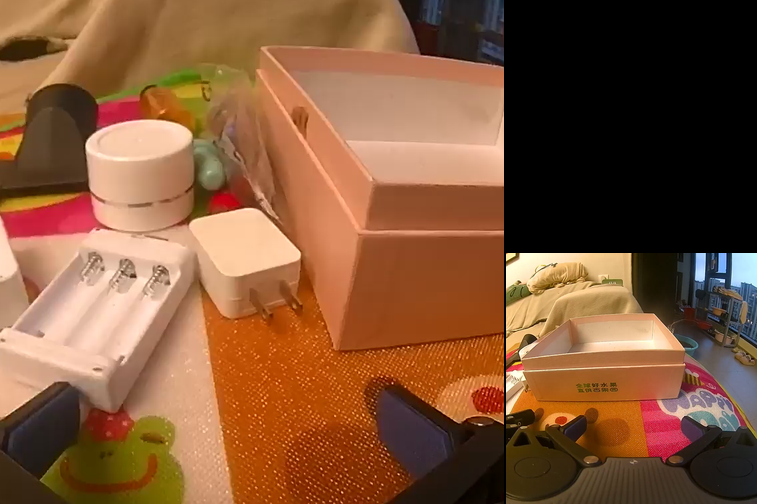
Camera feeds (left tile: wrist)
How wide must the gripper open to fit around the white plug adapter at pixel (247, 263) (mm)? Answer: 39 mm
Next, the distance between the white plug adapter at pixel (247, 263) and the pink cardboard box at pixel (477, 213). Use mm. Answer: 83 mm
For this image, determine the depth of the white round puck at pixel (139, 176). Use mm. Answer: 219 mm
